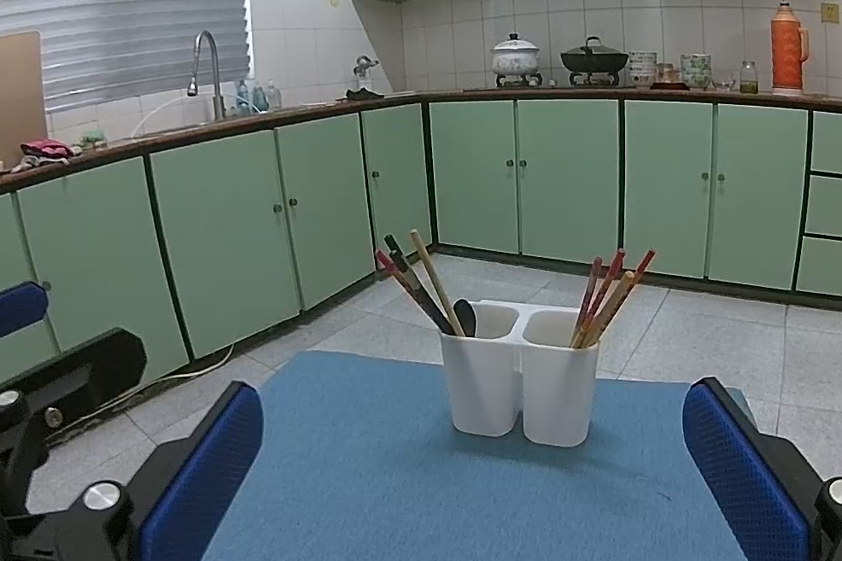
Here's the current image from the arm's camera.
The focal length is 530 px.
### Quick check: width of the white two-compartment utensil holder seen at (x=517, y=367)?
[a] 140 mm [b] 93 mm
a

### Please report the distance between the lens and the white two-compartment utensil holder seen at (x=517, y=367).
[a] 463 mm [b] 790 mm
a

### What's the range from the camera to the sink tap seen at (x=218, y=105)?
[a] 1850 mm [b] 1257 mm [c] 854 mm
a

